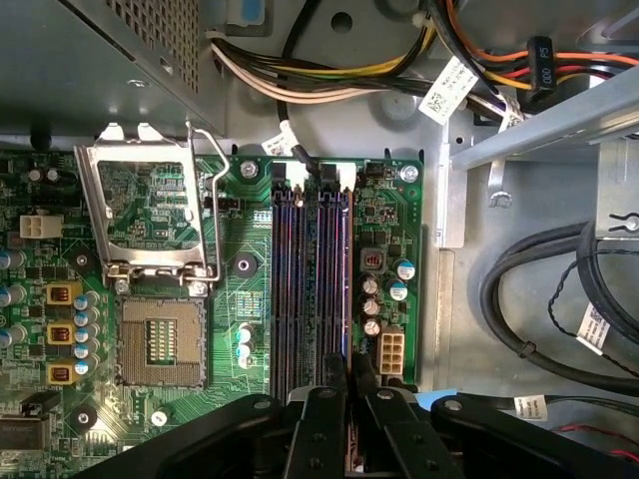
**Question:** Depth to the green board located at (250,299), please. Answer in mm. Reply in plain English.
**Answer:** From the viewpoint of this photo, the green board located at (250,299) is 181 mm away.

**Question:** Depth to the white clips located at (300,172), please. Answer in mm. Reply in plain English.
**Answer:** From the viewpoint of this photo, the white clips located at (300,172) is 161 mm away.

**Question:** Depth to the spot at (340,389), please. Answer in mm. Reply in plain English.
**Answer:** From the viewpoint of this photo, the spot at (340,389) is 123 mm away.

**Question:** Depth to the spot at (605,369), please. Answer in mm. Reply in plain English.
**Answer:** From the viewpoint of this photo, the spot at (605,369) is 192 mm away.

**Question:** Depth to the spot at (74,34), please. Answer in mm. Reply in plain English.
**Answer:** From the viewpoint of this photo, the spot at (74,34) is 82 mm away.

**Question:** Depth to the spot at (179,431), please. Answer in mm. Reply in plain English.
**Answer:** From the viewpoint of this photo, the spot at (179,431) is 90 mm away.

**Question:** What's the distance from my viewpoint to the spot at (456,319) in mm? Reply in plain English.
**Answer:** In this image, the depth of the spot at (456,319) is roughly 197 mm.

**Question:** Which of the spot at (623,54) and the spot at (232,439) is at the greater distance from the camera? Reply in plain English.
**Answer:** Of the pair the spot at (623,54) and the spot at (232,439), the one farther out is the spot at (623,54).

